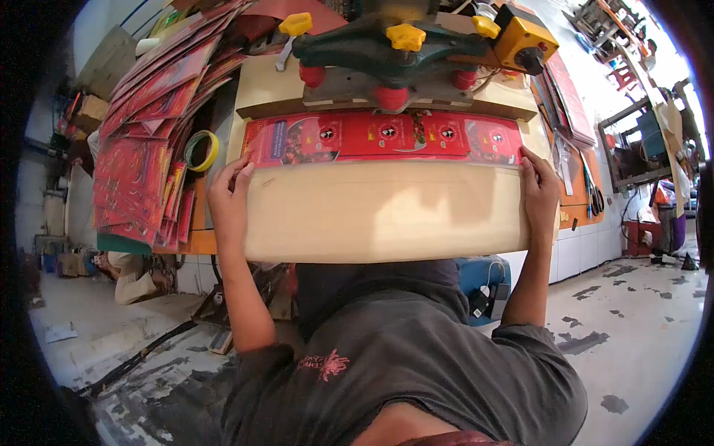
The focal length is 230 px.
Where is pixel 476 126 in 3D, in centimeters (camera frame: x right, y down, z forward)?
(21.1, -17.2, 37.3)

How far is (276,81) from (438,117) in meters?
0.33

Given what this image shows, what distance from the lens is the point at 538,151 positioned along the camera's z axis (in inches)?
14.50

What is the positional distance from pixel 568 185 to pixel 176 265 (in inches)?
80.89

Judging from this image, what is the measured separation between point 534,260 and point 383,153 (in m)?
0.34

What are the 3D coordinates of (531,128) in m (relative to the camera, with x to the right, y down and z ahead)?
(0.365, -0.194, 0.377)

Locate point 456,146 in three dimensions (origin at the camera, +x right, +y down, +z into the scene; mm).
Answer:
(159, -125, 367)

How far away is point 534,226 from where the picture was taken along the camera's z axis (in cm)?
33.0

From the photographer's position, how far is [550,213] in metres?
0.31

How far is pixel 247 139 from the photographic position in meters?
0.38

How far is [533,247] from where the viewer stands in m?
0.34

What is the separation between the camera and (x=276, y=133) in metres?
0.38

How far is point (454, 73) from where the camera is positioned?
0.830ft

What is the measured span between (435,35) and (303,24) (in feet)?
0.49

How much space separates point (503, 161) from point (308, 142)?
357 mm

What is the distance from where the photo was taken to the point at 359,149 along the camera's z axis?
1.201ft

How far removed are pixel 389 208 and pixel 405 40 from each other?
0.25 meters

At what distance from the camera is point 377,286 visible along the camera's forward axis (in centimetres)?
49.1
